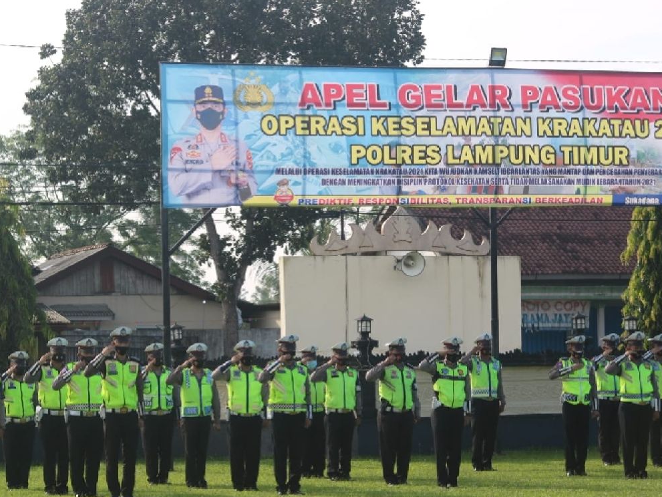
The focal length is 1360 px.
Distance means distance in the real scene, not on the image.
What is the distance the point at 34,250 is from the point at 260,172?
45334 mm

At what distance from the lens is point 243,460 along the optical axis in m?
16.3

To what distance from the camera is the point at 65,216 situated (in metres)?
59.2

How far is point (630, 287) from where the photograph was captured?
28.1 m

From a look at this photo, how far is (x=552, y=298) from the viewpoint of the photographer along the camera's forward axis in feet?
109

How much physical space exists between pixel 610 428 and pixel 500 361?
2.44 m

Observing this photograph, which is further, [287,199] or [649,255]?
[649,255]

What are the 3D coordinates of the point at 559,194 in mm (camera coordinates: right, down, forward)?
(3530, -826, 21047)

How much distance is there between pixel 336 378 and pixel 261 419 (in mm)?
1587

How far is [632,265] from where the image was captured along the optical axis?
33583 mm

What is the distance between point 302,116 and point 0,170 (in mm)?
48339

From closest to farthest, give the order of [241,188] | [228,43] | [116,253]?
[241,188], [228,43], [116,253]

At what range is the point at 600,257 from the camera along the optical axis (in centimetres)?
3396

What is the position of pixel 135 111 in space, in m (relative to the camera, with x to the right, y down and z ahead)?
(-5.05, -3.54, 35.27)

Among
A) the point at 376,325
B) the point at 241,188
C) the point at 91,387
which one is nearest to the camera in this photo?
the point at 91,387

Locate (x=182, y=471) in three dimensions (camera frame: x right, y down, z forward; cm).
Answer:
(-212, 317, 1939)

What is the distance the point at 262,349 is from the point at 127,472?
26.4 meters

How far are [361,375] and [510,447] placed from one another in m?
3.00

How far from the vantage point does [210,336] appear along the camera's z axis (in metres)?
39.6

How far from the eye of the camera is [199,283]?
2675 inches

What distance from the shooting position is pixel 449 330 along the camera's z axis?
81.1ft

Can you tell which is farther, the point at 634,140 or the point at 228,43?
the point at 228,43

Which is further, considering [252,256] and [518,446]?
[252,256]
